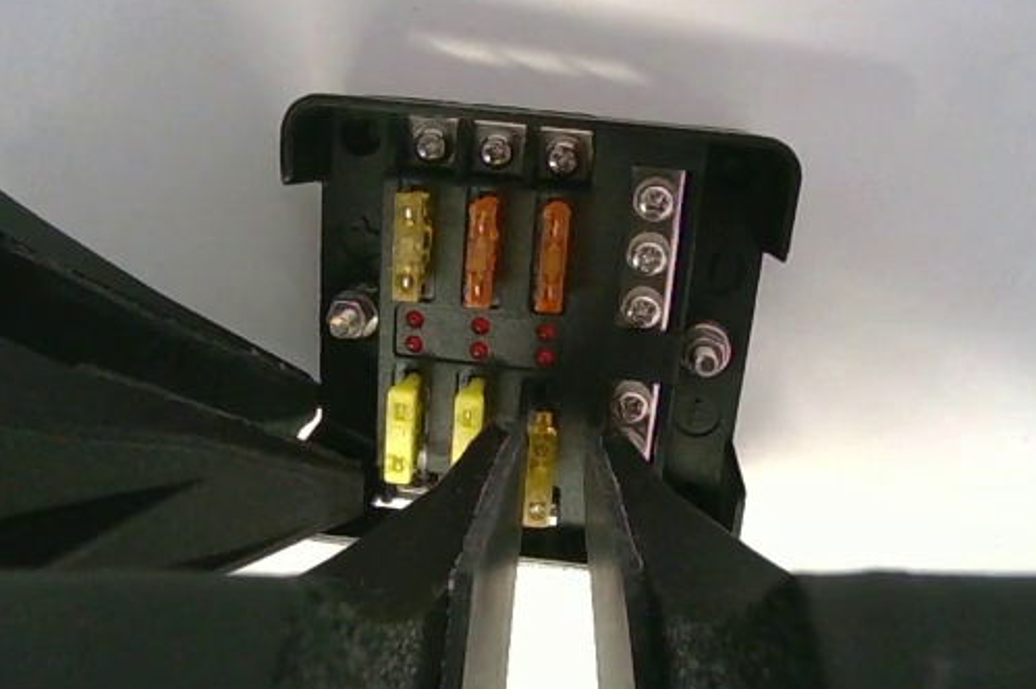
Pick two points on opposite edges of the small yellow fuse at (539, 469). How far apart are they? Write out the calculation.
Actual size: about 2.3 cm
Edge pixels: (536, 526), (543, 412)
Size in pixels = sqrt((543 - 536)^2 + (526 - 412)^2) = 114 px
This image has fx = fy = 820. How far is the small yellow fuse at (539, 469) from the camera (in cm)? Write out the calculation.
Depth = focal length * actual size / size in pixels = 820 * 2.3 / 114 = 16.5 cm
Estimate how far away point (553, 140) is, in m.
0.145
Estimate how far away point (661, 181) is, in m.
0.141
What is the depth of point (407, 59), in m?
0.165
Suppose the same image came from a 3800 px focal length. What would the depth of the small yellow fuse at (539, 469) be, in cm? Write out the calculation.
Depth = focal length * actual size / size in pixels = 3800 * 2.3 / 114 = 76.7 cm
